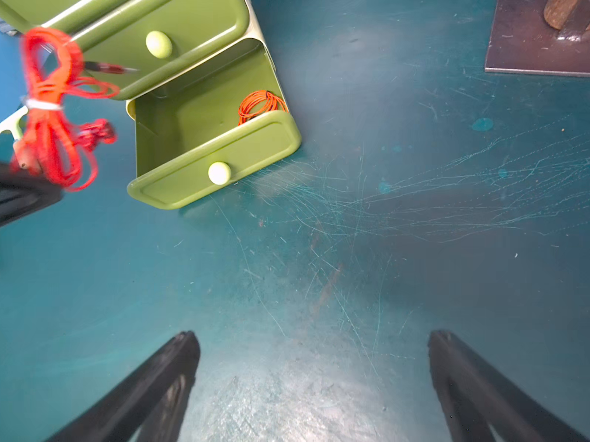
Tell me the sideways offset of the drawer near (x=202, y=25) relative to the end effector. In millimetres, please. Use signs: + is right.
-115
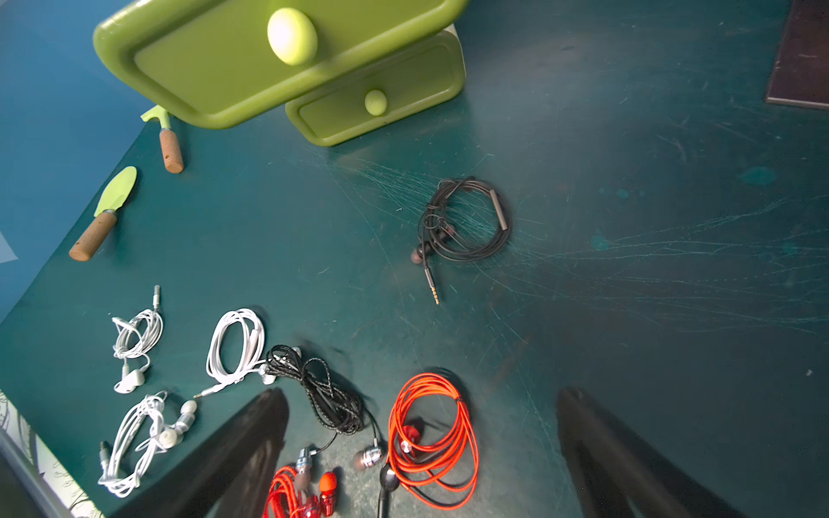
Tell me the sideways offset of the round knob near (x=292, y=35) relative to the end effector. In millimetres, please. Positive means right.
-63
